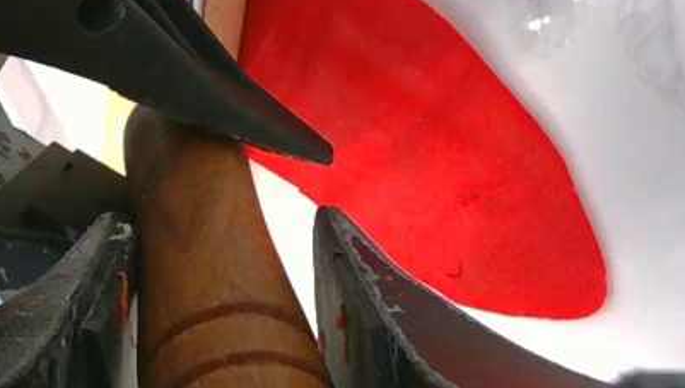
Q: which one closer to camera, the surface at <456, 60> or the surface at <456, 356>?
A: the surface at <456, 356>
Q: Along the viewing direction, how far away is the surface at <166, 158>?
A: 0.147 metres
Q: In terms of distance from the camera, does the surface at <386, 183> exceed the surface at <496, 31>? Reply YES or NO.
A: YES
Q: Work out whether the surface at <28, 223> or the surface at <537, 5> is the more distant one.
A: the surface at <537, 5>
Q: How far is the surface at <456, 356> away from the surface at <166, 158>?
A: 0.085 metres
